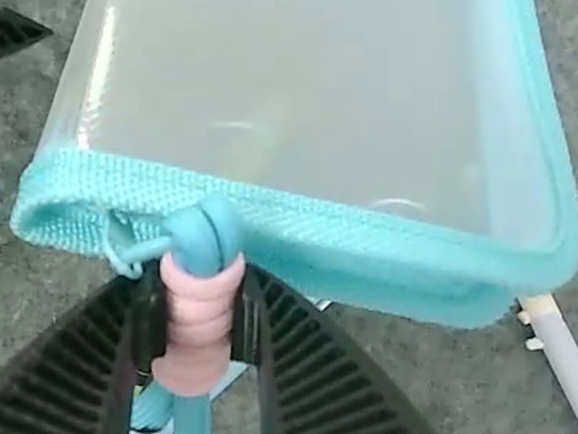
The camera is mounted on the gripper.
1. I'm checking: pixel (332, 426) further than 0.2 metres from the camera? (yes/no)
no
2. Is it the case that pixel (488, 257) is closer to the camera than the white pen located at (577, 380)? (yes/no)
yes
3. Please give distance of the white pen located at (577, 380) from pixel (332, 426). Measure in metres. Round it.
Just about 0.21 metres.
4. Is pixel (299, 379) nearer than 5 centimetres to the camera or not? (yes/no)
no
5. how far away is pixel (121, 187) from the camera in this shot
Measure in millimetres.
Maybe 129 millimetres.
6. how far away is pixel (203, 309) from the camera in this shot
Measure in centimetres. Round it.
Depth: 12 centimetres.
